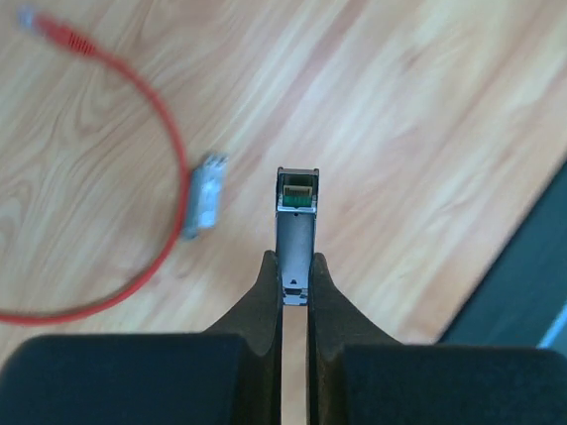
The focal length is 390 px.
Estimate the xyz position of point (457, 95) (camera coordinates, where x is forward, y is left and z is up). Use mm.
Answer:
(339, -156, 105)

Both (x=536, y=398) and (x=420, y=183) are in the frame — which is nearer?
(x=536, y=398)

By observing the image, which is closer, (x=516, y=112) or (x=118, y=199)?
(x=118, y=199)

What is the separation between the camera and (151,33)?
27.1 centimetres

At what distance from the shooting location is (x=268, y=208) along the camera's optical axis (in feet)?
1.045

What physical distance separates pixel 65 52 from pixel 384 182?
259 millimetres

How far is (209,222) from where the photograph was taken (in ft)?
0.987

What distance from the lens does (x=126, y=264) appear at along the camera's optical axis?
0.300 m

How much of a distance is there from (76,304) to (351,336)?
282 mm

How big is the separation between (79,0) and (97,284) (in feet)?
0.652

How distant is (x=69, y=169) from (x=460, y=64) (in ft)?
1.075

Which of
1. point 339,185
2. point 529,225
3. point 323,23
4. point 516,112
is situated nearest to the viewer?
point 323,23

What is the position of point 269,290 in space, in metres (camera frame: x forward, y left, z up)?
(0.107, 0.004, -0.022)

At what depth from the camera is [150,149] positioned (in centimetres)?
28.7

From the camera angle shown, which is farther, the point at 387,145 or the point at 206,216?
the point at 387,145

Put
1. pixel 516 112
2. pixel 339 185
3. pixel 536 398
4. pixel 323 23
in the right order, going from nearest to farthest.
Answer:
pixel 536 398 < pixel 323 23 < pixel 339 185 < pixel 516 112

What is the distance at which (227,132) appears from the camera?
0.298 m

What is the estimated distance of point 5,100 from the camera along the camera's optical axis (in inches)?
10.21

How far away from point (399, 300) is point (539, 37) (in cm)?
28.0

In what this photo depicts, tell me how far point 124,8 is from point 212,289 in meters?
0.216

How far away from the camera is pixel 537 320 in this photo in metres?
0.418

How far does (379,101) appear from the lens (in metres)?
0.322

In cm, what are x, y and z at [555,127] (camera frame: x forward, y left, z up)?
(37.4, -27.4, 8.6)
